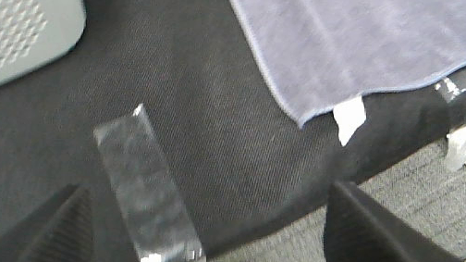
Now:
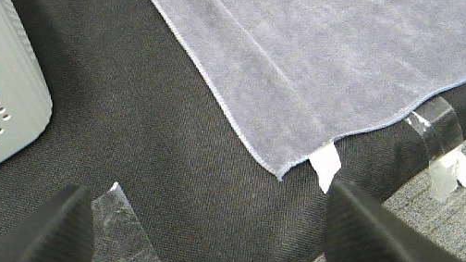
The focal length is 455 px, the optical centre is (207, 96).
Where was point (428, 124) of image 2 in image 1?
[457, 93]
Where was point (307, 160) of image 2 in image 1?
[330, 112]
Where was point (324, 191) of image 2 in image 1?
[343, 142]
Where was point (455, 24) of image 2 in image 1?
out of view
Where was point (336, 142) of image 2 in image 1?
[363, 96]
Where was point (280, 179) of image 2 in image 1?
[301, 125]
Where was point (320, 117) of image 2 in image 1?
[350, 70]
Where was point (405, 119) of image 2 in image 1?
[435, 85]
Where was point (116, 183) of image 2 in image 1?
[141, 106]
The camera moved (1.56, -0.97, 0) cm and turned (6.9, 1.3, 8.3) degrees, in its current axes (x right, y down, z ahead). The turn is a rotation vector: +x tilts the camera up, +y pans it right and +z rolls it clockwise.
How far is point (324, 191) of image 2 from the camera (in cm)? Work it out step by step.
Match in image 1: (343, 142)
Lens distortion: small
Corrected for the turn = (343, 142) rotated by (-6.9, -1.3, -8.3) degrees = (343, 178)
Disparity in x = 343 - 324 = 19 px
Pixels from centre = 343 - 207 = 136 px
Depth = (focal length * move right - pixels from centre * move ahead) / disparity = (455 * 1.56 - 136 * 0) / 19 = (709.8 - 0) / 19 = 709.8 / 19 = 37.4 cm
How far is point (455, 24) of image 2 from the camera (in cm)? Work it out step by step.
Match in image 1: out of view, so can't triangulate
Depth by eye: about 45.4 cm
